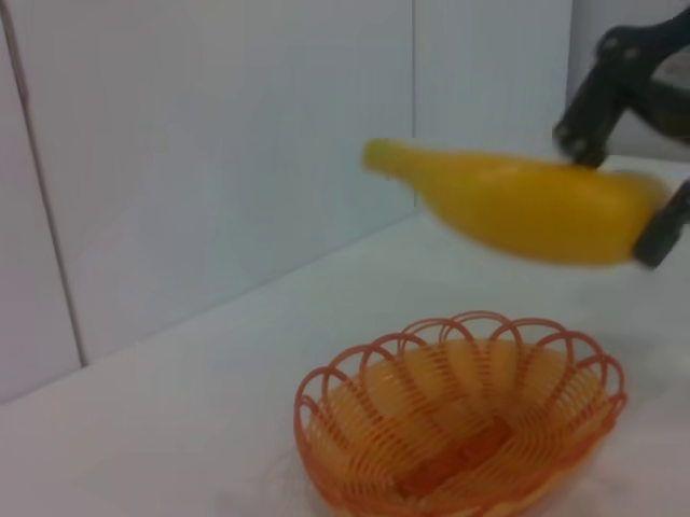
Input: Compute the depth of the spot at (376, 488) in camera coordinates. Answer in a sentence.
Output: In camera coordinates, the spot at (376, 488) has a depth of 29.8 centimeters.
Input: need distance the spot at (176, 292) to the spot at (305, 490)
Answer in a sentence.
Output: The segment joining the spot at (176, 292) and the spot at (305, 490) has a length of 21.0 centimeters.
Input: I need the actual distance from the spot at (530, 299) to the spot at (376, 488), not the on-screen one. Answer in a sentence.
Output: The direct distance between the spot at (530, 299) and the spot at (376, 488) works out to 25.5 centimeters.
